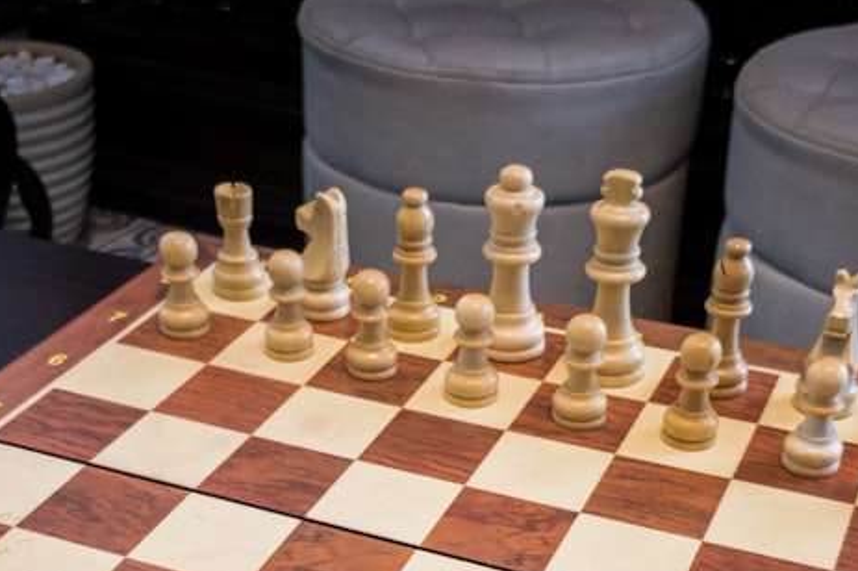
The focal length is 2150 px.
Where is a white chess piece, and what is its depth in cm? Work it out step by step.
Pixel: (619, 273)
Opposite edges: (618, 384), (619, 169)
Apparent span = √((619 - 618)² + (384 - 169)²) = 215 px
Physical span ≈ 7.9 cm
Depth = focal length × physical span / apparent span = 2150 × 7.9 / 215 = 79.0 cm
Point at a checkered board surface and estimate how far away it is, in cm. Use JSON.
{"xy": [597, 486], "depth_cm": 74.6}
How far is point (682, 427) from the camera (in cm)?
76.4
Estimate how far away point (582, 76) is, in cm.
112.2
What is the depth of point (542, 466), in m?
0.76
